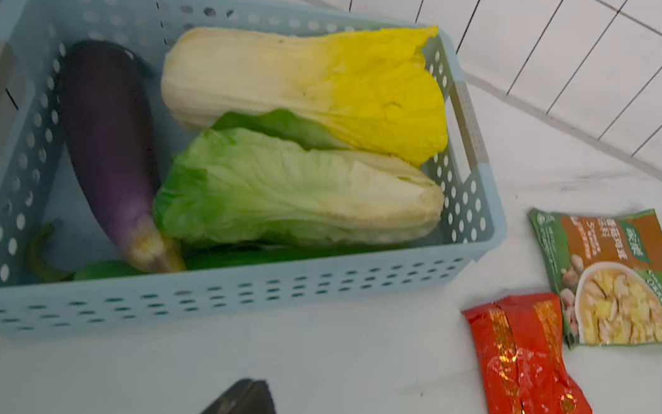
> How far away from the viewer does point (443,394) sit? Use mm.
I'd say 305 mm.
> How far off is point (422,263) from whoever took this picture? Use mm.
About 285 mm.
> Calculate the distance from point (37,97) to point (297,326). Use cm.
Roughly 20.9 cm in a straight line.
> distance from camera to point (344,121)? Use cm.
Estimated at 31.1 cm.
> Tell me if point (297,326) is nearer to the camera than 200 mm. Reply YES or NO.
NO
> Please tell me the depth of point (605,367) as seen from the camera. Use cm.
That's 32.2 cm.
